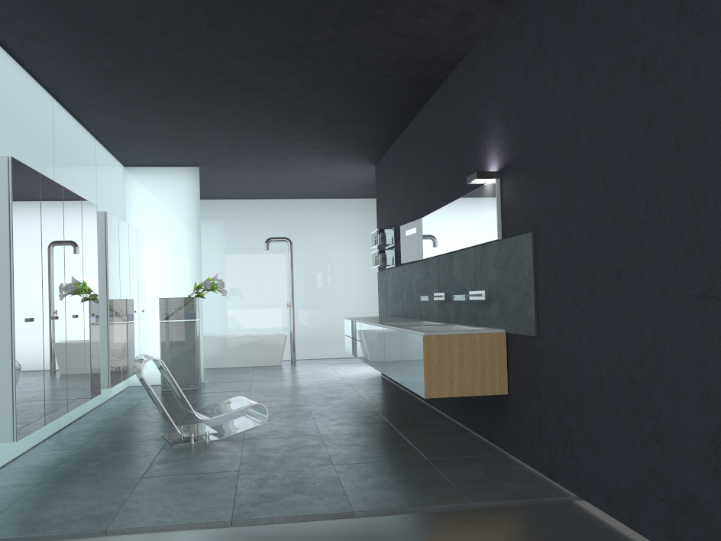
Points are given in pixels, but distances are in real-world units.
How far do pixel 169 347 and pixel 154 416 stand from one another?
2644mm

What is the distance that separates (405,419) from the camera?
7634 mm

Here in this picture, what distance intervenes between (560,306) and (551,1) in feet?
7.07

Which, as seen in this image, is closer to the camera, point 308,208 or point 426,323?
point 426,323

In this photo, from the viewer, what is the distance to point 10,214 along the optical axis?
17.3 feet

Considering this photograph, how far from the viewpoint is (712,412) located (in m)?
3.17

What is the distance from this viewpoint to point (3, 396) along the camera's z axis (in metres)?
5.19

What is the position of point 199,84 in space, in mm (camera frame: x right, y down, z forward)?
(-1764, -2040, 7473)

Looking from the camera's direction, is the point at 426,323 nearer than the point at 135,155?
Yes

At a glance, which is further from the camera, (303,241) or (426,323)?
(303,241)

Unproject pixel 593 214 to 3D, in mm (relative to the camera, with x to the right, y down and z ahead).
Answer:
(1466, -353, 4281)

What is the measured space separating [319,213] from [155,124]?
23.5 feet

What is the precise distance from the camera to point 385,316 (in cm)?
1094

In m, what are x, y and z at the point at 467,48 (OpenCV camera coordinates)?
(1.04, -2.16, 6.64)

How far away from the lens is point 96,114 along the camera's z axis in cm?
850

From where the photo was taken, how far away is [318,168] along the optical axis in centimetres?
1241

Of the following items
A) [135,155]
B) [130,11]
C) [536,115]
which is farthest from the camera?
[135,155]

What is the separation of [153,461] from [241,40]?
388cm

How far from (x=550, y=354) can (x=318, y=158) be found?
7.36 m

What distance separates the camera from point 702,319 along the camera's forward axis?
3.23 meters

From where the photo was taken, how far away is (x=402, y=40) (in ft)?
20.9

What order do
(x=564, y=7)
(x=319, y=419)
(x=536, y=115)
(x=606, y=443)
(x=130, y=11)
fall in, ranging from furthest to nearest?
1. (x=319, y=419)
2. (x=130, y=11)
3. (x=536, y=115)
4. (x=564, y=7)
5. (x=606, y=443)

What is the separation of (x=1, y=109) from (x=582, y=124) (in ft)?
16.6
